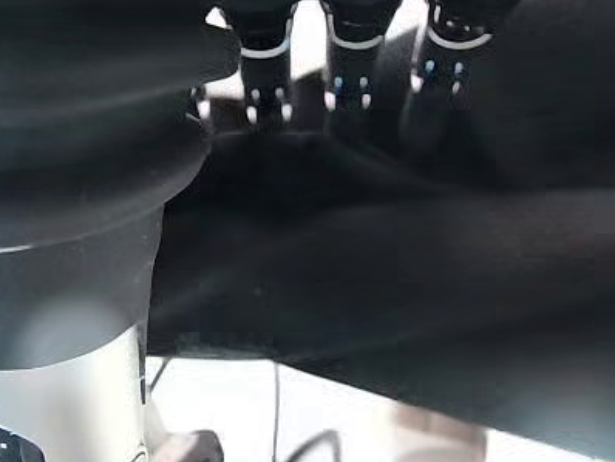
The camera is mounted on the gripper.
The spot at (108, 289) is how far from the camera? (Unit: cm) 7
The spot at (229, 54) is how far from the camera? (Unit: cm) 7
The spot at (512, 91) is how far from the camera? (Unit: cm) 14
The spot at (589, 448) is how far from the camera? (Unit: cm) 11
The spot at (430, 198) is how far from the camera? (Unit: cm) 13
The spot at (538, 28) is how far from the camera? (Unit: cm) 15
Check whether the distance from the camera to the spot at (459, 57) is below 6 centimetres. Write 1 for yes and 0 for no. 0
